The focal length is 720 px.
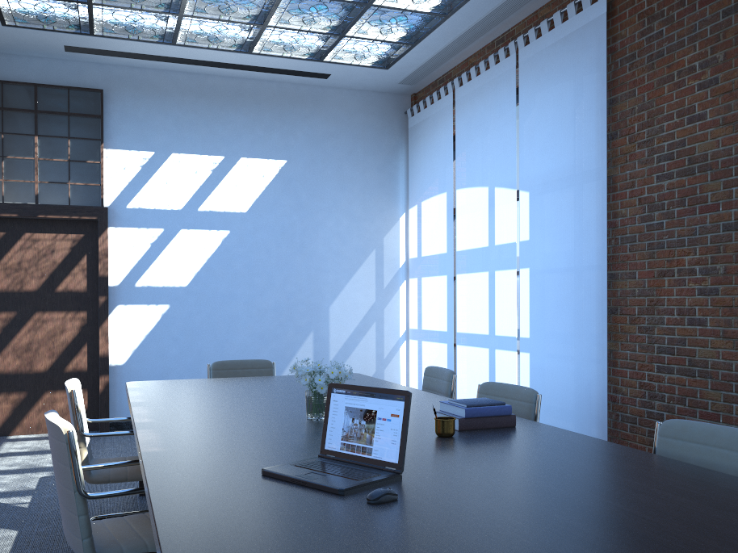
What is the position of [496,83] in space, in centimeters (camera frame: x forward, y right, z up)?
(696, 123, 185)

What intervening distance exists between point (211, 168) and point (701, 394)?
572 cm

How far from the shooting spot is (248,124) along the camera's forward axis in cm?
840

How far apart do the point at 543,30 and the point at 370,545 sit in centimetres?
554

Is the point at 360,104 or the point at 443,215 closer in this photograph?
the point at 443,215

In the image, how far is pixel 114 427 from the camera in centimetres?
775

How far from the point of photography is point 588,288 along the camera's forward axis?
558cm

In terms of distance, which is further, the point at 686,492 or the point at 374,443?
the point at 374,443

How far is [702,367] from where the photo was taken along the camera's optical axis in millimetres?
4591

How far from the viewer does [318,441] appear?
9.53 ft

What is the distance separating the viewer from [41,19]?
264 inches

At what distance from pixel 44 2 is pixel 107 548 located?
207 inches

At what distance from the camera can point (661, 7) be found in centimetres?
502

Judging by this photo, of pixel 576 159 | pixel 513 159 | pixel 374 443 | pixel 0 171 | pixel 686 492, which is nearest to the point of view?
pixel 686 492

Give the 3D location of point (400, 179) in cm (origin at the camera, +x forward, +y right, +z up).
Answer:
(903, 40, 121)

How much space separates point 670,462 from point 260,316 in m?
6.30

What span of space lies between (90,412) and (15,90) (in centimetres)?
349

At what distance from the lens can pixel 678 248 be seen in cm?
481

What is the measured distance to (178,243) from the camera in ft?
26.5

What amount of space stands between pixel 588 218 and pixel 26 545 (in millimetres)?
4464

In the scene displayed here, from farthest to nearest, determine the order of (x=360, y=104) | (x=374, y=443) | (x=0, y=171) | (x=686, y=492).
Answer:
(x=360, y=104)
(x=0, y=171)
(x=374, y=443)
(x=686, y=492)

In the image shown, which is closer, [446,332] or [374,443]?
[374,443]

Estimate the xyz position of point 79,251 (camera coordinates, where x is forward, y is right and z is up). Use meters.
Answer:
(7.77, -3.14, 0.27)
